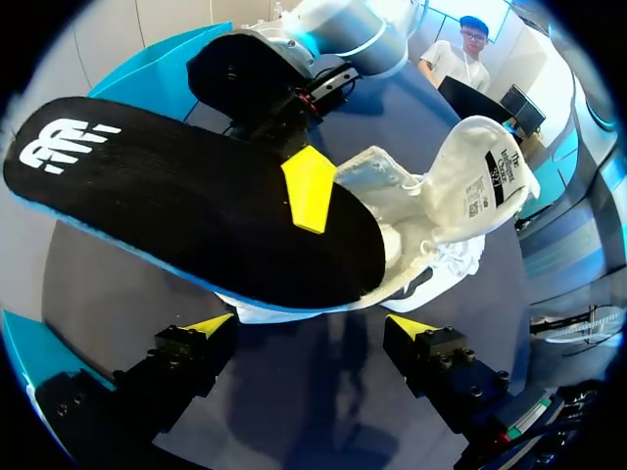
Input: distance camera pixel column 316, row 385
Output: 15.9 cm.
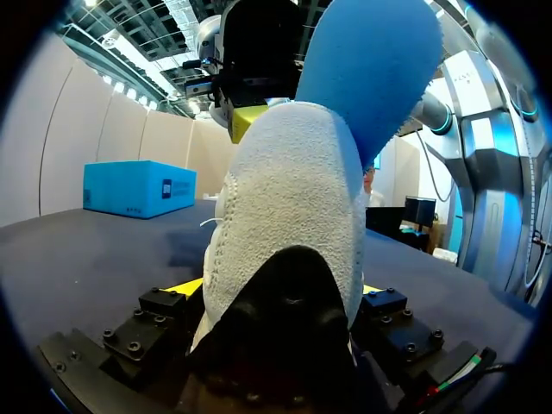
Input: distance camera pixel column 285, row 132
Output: 6.3 cm.
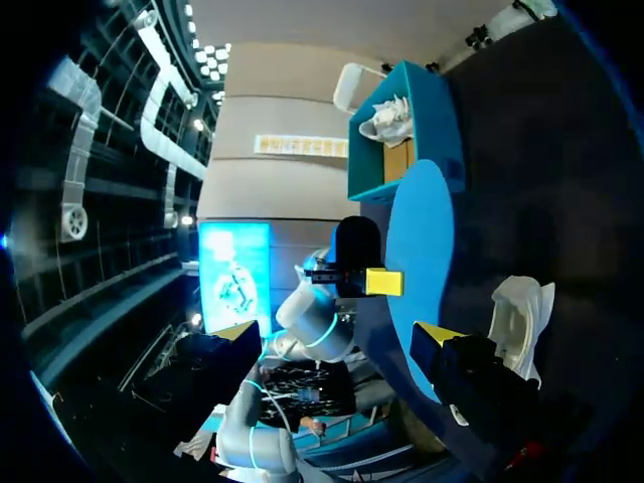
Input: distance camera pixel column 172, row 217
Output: 415.1 cm.
